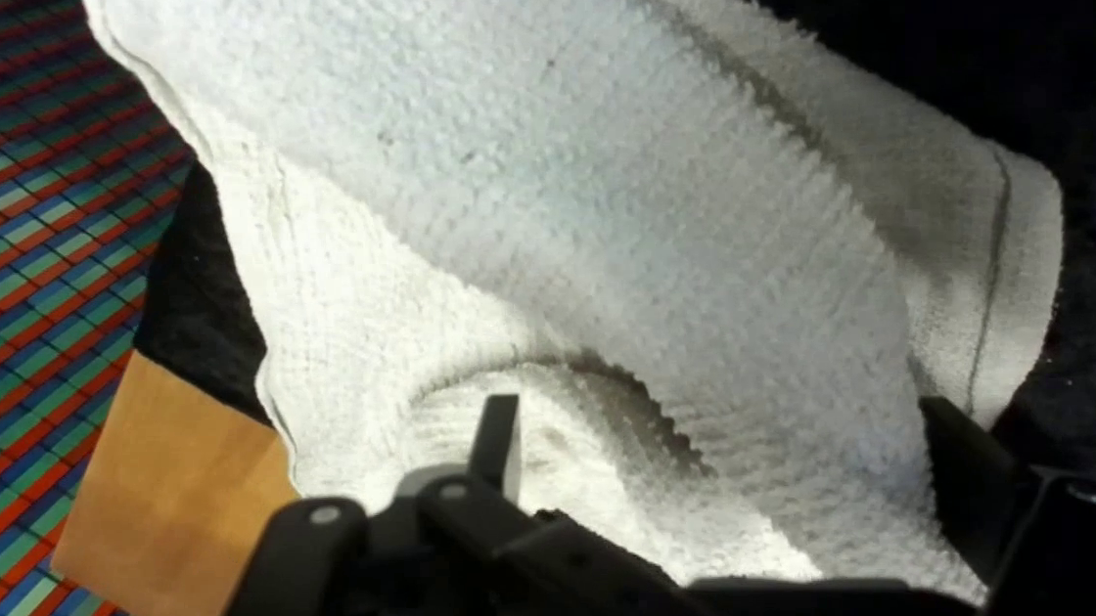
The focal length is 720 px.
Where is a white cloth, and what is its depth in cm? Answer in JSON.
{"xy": [585, 192], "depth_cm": 14.0}
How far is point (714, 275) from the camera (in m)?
0.140
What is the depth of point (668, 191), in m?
0.142
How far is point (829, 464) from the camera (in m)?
0.140
